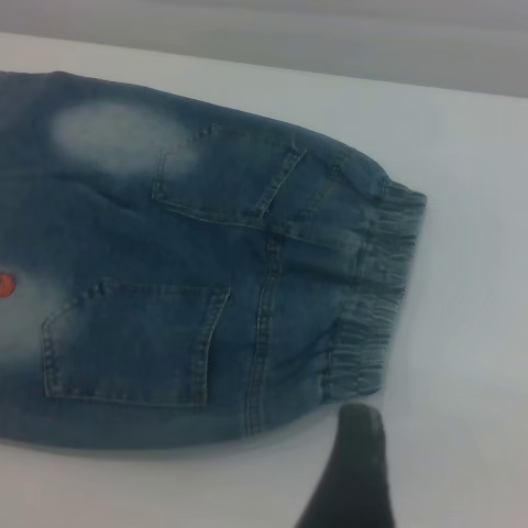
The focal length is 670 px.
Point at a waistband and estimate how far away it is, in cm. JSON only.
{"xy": [378, 298], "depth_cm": 53.0}
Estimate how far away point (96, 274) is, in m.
0.527
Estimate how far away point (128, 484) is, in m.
0.458
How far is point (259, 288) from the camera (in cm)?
52.3
